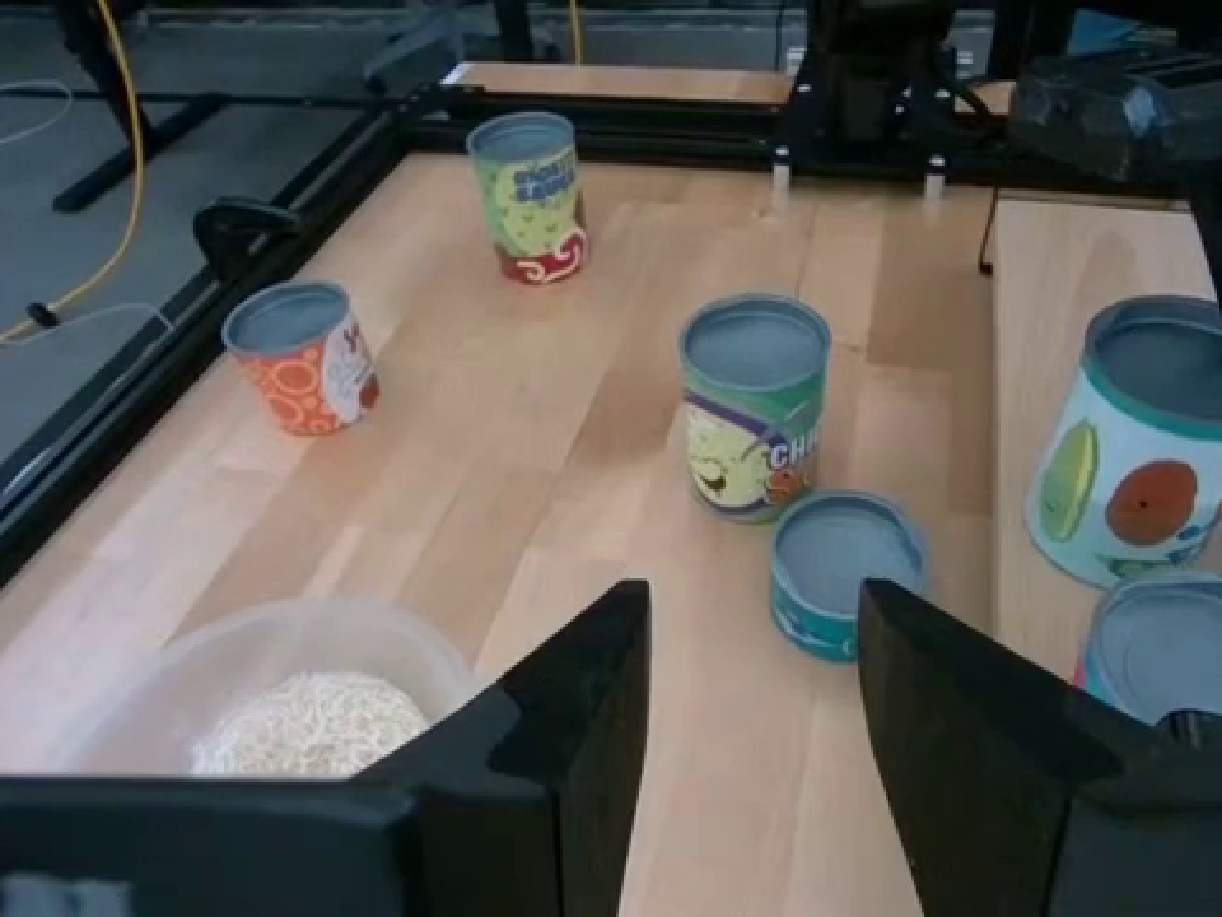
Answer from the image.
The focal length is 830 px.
> How long would the green can seen at (754, 342) be if I held it up to a ruler?
around 10.3 centimetres
> Wider than 10 centimetres? I mean the green can seen at (754, 342).
nope
> What is the true 3D distance from the orange can seen at (291, 332) to the small teal can seen at (851, 538)?
around 30.5 centimetres
> Of the orange can seen at (291, 332) and the green can seen at (754, 342), which lies nearer to the camera?
the green can
> Any idea how wide the orange can seen at (291, 332) is?
around 5.9 centimetres
> Can you tell how far the small teal can seen at (851, 538) is from the camera?
around 34.4 centimetres
